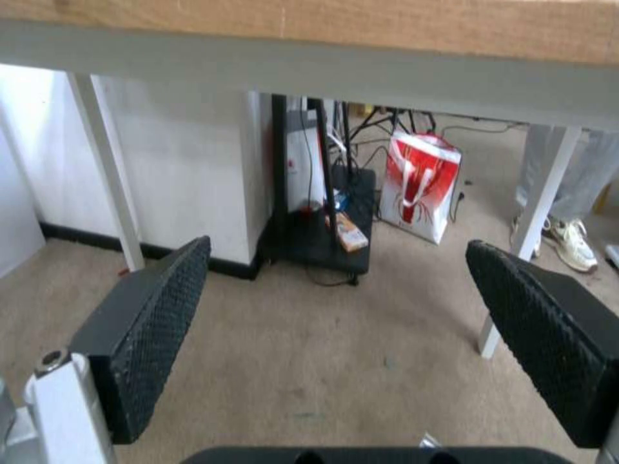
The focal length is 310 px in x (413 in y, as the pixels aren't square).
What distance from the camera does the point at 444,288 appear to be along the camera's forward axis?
116.1 cm

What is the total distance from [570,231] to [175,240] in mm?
1598

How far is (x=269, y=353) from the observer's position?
3.066 ft

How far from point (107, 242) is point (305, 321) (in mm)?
842

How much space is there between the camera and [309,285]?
1146mm

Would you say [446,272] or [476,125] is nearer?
[446,272]

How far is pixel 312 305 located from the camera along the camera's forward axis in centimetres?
107.5

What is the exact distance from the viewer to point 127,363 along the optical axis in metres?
0.068

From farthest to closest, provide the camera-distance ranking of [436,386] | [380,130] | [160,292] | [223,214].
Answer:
[380,130]
[223,214]
[436,386]
[160,292]

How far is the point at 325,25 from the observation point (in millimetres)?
162

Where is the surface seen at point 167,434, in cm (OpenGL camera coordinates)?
(-34.3, -36.7, -76.1)

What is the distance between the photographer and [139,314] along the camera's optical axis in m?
0.076

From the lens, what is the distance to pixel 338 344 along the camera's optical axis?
3.180 ft

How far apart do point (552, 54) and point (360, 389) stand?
0.816 meters

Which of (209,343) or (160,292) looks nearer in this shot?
(160,292)

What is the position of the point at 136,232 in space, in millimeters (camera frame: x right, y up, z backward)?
(-658, 3, -1192)

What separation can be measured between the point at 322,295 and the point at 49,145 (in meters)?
1.052

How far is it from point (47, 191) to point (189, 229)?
599 millimetres

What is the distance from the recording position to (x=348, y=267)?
1.115 metres

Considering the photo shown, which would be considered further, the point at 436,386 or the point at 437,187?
the point at 437,187

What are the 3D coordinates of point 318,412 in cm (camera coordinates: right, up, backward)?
(2.6, -34.8, -81.3)

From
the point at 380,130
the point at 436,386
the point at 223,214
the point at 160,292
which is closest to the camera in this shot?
the point at 160,292

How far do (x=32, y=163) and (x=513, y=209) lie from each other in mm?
2143
